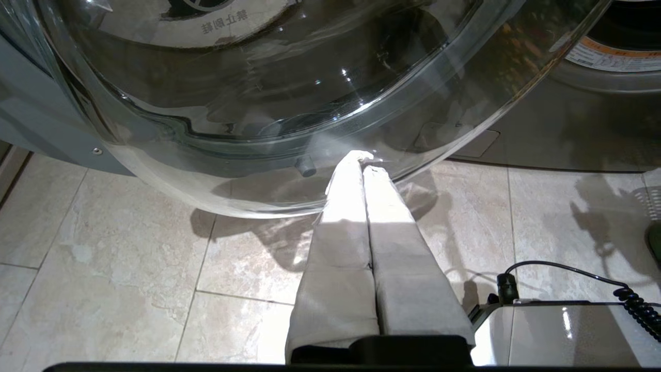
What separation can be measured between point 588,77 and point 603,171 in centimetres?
36.8

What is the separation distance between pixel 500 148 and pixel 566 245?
0.263 m

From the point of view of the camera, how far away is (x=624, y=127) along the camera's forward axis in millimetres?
645

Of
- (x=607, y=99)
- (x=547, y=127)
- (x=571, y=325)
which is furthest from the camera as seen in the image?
(x=547, y=127)

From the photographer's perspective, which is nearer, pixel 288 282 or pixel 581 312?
pixel 581 312

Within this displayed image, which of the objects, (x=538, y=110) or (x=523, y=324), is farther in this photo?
(x=538, y=110)

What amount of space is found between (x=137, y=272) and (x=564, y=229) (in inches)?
37.13

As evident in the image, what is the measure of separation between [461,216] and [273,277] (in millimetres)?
442

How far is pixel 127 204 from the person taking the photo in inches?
29.96

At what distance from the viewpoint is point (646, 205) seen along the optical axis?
77.7 cm

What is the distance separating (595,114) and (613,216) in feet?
0.982

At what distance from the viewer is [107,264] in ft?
2.319

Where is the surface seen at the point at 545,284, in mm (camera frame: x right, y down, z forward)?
(459, 198, 706)

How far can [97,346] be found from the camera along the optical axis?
646mm

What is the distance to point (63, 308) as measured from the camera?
67.2 cm

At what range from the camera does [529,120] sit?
0.647m

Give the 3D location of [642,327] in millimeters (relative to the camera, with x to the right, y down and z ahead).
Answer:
(403, 175, 429)

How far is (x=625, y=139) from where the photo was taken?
680 mm

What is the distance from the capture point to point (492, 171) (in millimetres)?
812

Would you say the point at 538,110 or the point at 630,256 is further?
the point at 630,256

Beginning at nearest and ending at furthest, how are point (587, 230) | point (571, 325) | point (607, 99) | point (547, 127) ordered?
point (571, 325) < point (607, 99) < point (547, 127) < point (587, 230)

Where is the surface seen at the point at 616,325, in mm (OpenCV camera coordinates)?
(373, 174, 431)

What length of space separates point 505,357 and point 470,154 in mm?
471
